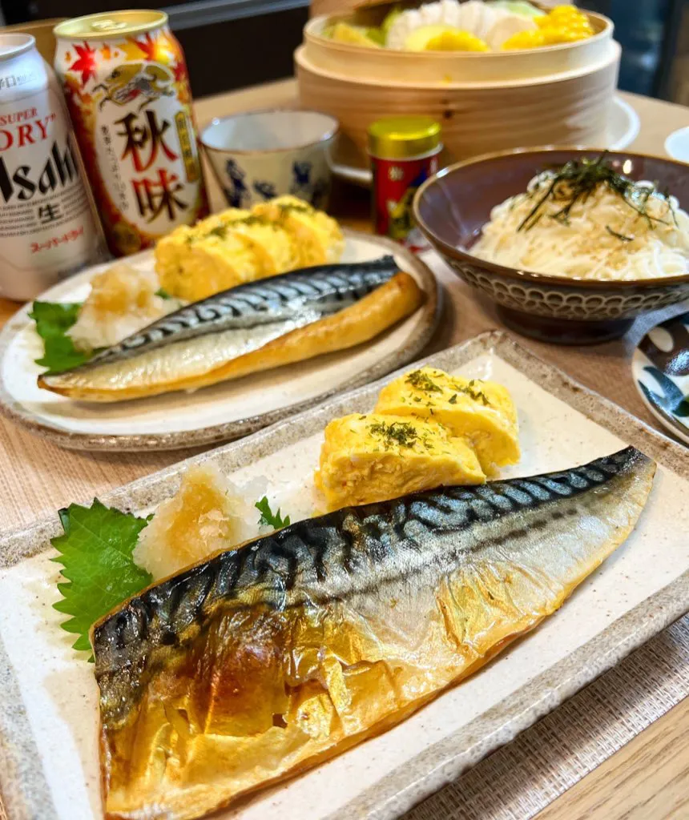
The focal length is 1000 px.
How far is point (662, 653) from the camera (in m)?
0.402
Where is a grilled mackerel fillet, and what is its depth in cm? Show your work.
Location: (248, 332)
Opposite edges: (38, 384), (412, 283)
Apparent size = sqrt((412 - 38)^2 + (384 - 283)^2) = 387 px
Real size: about 20.1 cm
Distance from the camera = focal length * real size / apparent size = 1000 * 20.1 / 387 = 51.9 cm
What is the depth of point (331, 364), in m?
0.528
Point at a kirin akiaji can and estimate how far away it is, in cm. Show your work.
Location: (132, 124)
Opposite edges: (107, 12), (157, 239)
Apparent size = sqrt((157 - 107)^2 + (239 - 12)^2) = 232 px
Real size: about 13.3 cm
Distance from the camera = focal length * real size / apparent size = 1000 * 13.3 / 232 = 57.3 cm
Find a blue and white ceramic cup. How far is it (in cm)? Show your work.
Location: (271, 155)
Opposite edges: (206, 154), (331, 157)
Apparent size = sqrt((331 - 206)^2 + (157 - 154)^2) = 125 px
Real size: about 7.9 cm
Distance from the camera = focal length * real size / apparent size = 1000 * 7.9 / 125 = 63.2 cm
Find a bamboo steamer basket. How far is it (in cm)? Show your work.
Location: (468, 107)
Opposite edges: (300, 102), (610, 105)
Apparent size = sqrt((610 - 300)^2 + (105 - 102)^2) = 310 px
Real size: about 20.0 cm
Distance from the camera = focal length * real size / apparent size = 1000 * 20.0 / 310 = 64.5 cm
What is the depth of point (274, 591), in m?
0.387
